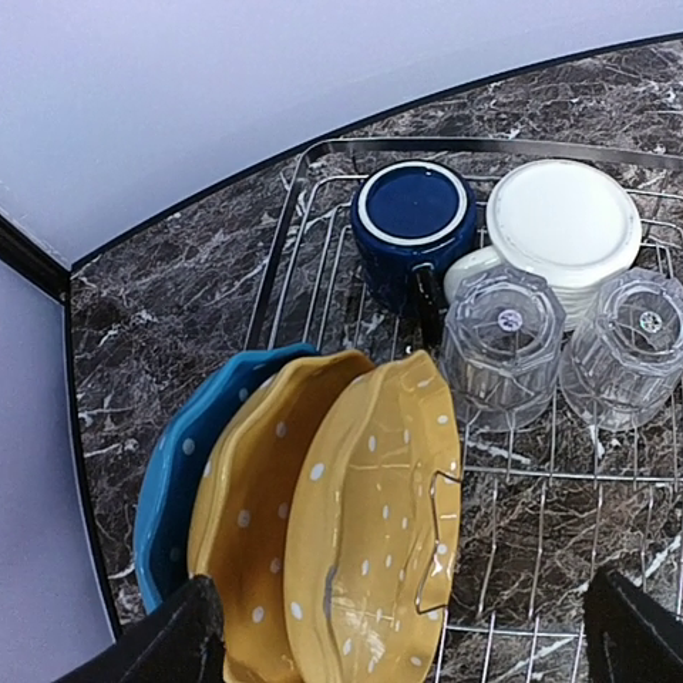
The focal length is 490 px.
> Would a small pan to the left move the bowl at (188, 437) closer to the edge of the picture?
A. no
B. yes
A.
> Would you need to subtract from the dish rack at (565, 497)'s x-coordinate to reach the centre's x?
A. no
B. yes
B.
